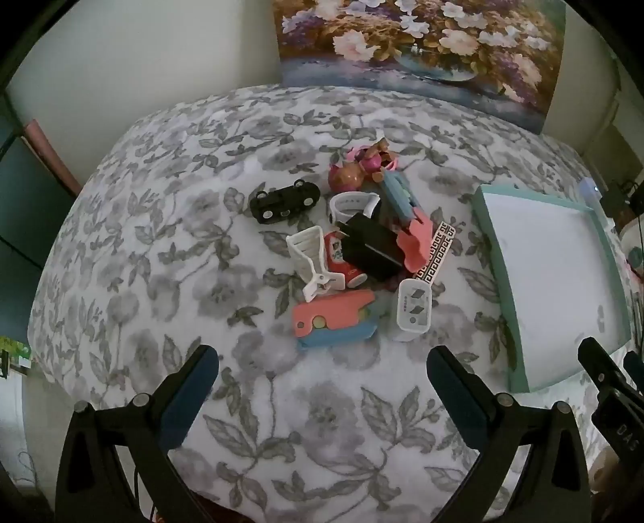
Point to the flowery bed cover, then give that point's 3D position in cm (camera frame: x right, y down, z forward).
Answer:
[161,250], at (-20.3, -3.4, 26.6)

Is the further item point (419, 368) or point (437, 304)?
point (437, 304)

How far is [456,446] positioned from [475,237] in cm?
22.1

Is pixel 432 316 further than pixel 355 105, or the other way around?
pixel 355 105

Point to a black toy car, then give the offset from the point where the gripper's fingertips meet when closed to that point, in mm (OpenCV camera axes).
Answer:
[283, 200], offset (-38, -113, 116)

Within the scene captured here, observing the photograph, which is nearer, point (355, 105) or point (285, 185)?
point (285, 185)

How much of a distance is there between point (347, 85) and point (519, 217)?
1.319 feet

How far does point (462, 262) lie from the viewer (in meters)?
0.23

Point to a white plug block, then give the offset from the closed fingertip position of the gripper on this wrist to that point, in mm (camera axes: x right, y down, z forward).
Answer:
(412, 311), offset (69, -8, 44)

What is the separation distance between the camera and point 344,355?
20.5 centimetres

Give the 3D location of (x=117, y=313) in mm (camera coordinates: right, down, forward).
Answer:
(-263, 48, 237)

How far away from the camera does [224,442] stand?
0.18m

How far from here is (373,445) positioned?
17.0 cm

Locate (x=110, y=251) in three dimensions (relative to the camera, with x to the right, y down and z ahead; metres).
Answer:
(-0.327, -0.039, 0.279)

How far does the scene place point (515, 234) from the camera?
233mm

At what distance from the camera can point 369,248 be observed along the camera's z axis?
19.1 cm

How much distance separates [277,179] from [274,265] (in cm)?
12.2

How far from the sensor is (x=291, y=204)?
24.6 centimetres

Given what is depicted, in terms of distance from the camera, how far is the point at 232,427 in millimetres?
183

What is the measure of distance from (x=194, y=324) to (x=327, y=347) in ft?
0.45
